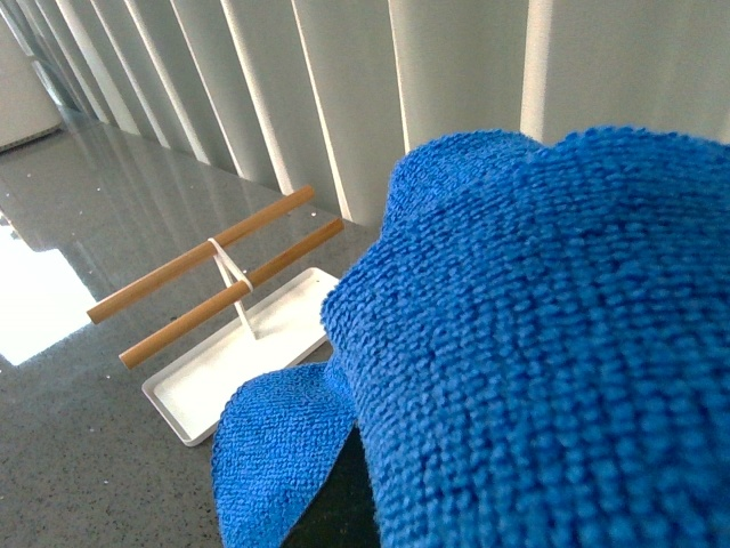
Prompt: What distance separates point (525,120) from the camera? A rough figure will do.
Response: Somewhere near 42 centimetres.

Prompt: hey which is further back, point (100,443) or the towel at (537,344)
Response: Point (100,443) sits farther back.

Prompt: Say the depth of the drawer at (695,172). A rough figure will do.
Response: I'd need a view that shows the drawer, and this one doesn't.

